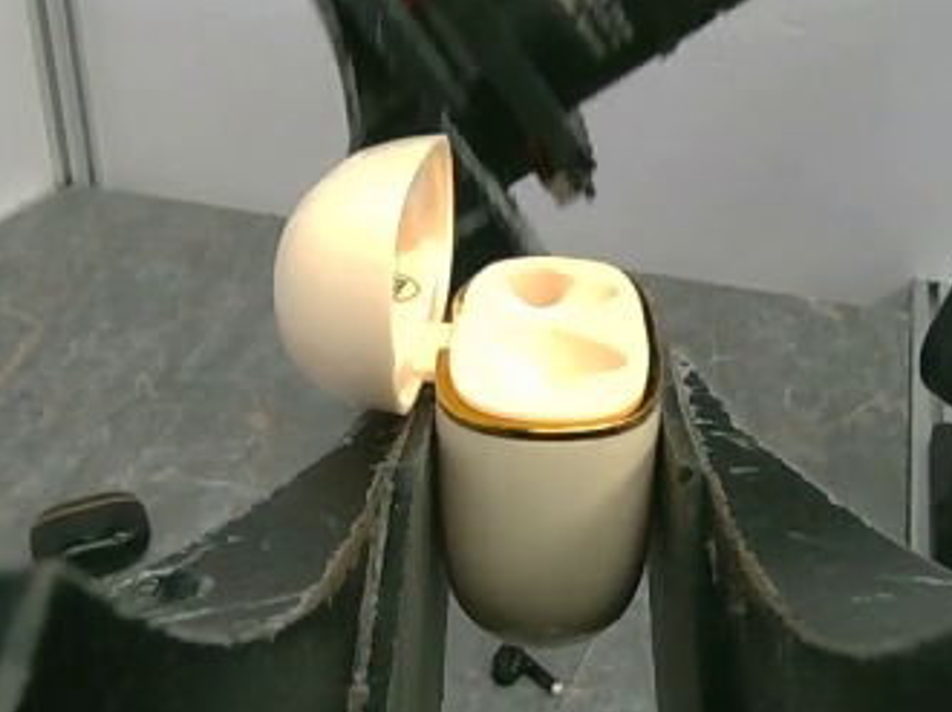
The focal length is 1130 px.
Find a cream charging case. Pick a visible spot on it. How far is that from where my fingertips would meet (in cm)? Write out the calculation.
Where the fingertips would meet: pixel (555, 374), depth ≈ 14.9 cm
Cream charging case: pixel (540, 358), depth ≈ 11.4 cm
Ahead = object depth - fingertip depth = 11.4 - 14.9 = -3.5 cm
Right of the fingertips ≈ -0.1 cm
Down from the fingertips ≈ -0.6 cm
Distance = √(ahead² + right² + down²) = √((-3.5)² + (-0.1)² + (-0.6)²) = 3.6 cm
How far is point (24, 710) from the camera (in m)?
0.034
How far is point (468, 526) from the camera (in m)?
0.111
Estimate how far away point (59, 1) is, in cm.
94.7
